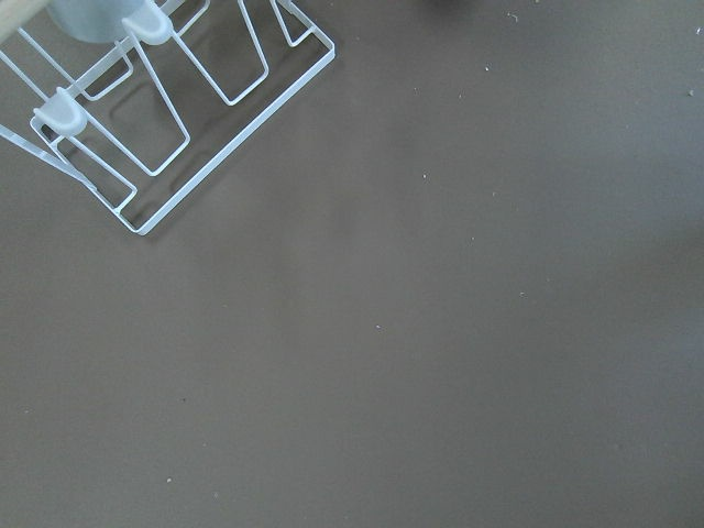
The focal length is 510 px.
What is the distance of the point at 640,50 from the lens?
448mm

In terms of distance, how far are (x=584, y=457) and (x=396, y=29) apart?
389 millimetres

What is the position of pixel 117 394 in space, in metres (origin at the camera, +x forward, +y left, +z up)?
(0.404, 0.186, -0.101)

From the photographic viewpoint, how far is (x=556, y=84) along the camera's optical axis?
0.442 metres

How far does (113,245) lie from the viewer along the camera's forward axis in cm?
41.7

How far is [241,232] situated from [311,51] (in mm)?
168

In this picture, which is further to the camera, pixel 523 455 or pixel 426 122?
pixel 426 122

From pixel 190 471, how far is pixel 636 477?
1.156ft

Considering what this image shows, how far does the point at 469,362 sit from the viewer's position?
41.4 centimetres

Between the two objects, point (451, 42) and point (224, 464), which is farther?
point (451, 42)

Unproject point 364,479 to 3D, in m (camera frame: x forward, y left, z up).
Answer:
(0.402, -0.010, -0.166)

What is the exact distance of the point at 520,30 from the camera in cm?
44.7

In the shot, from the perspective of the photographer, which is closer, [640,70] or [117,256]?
[117,256]

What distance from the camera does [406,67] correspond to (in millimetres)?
441

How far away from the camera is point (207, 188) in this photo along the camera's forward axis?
424mm

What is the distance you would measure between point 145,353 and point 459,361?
0.251 meters

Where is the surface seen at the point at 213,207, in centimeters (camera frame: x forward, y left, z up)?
(42.3, 11.4, 4.9)

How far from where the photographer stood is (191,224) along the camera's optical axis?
421mm

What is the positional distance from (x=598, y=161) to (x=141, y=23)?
0.363 metres

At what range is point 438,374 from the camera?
1.352ft

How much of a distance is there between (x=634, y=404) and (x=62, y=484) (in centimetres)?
45.7
